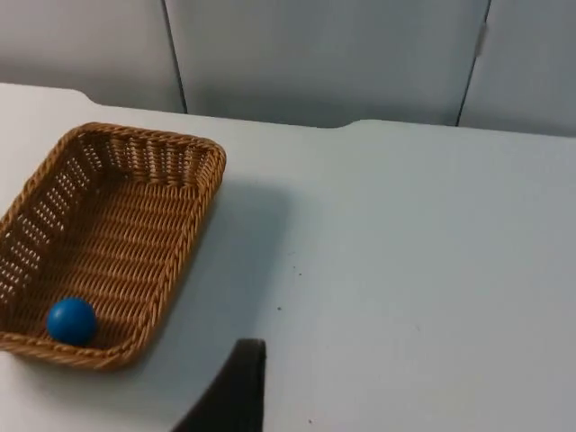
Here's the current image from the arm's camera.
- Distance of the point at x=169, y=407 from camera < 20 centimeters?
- No
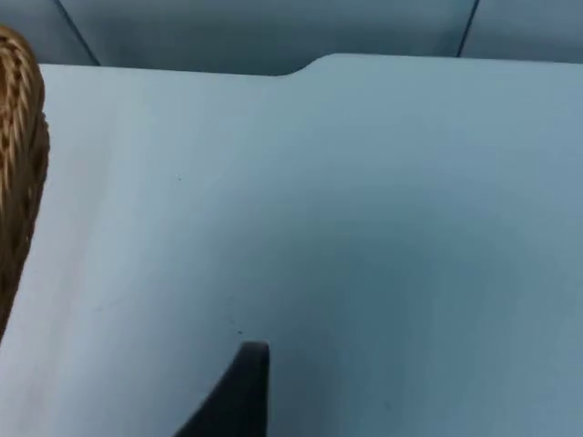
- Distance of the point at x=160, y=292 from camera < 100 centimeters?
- Yes
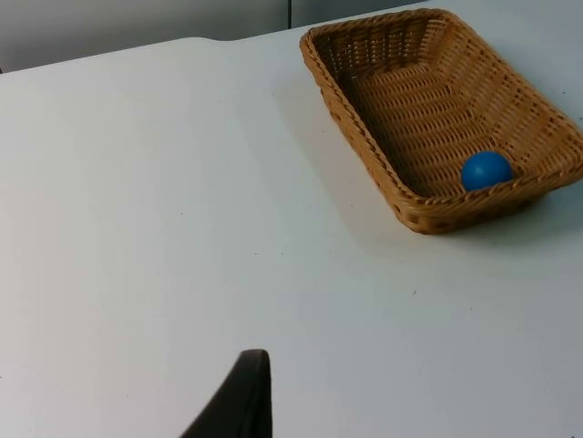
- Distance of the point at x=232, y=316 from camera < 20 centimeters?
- No
